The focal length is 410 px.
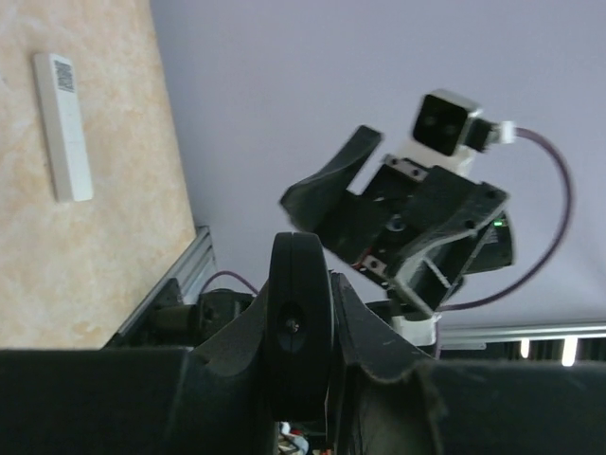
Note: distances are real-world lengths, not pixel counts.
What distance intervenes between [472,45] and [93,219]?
0.68 m

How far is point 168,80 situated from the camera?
2.572ft

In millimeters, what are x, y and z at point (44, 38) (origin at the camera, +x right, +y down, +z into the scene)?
(-270, -198, 427)

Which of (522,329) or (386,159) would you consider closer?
(386,159)

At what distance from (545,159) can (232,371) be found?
87.4cm

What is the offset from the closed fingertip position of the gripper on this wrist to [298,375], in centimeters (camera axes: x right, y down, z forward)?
(-0.3, 0.9, -7.0)

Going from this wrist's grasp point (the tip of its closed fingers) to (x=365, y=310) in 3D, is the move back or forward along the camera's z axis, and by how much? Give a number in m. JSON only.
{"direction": "back", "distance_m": 0.038}

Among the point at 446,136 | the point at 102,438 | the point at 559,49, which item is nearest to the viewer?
the point at 102,438

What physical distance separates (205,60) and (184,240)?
0.34 m

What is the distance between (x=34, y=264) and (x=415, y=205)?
1.169 feet

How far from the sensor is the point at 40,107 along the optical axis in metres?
0.41

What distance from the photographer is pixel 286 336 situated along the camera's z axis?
83 millimetres

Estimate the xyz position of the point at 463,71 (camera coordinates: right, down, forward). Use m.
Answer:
(0.293, -0.284, 0.738)

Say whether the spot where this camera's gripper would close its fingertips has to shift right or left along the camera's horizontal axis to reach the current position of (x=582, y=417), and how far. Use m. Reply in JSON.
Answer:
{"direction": "right", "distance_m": 0.020}

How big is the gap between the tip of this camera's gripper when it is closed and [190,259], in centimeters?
66.7

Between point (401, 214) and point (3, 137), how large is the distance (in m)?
0.36

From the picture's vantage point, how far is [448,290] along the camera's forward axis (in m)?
0.28

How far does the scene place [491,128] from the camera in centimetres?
30.3

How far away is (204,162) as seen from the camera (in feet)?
2.75

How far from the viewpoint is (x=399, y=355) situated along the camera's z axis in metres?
0.08

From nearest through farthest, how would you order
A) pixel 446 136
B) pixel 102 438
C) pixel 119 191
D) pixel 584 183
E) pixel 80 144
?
1. pixel 102 438
2. pixel 446 136
3. pixel 80 144
4. pixel 119 191
5. pixel 584 183

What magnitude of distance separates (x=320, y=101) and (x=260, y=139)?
13.8cm

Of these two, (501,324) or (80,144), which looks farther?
(501,324)

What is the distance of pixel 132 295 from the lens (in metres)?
0.57

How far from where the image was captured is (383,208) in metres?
0.32

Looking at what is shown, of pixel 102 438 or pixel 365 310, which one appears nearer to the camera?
pixel 102 438

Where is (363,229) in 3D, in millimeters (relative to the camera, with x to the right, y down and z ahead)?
(46, 2, 309)
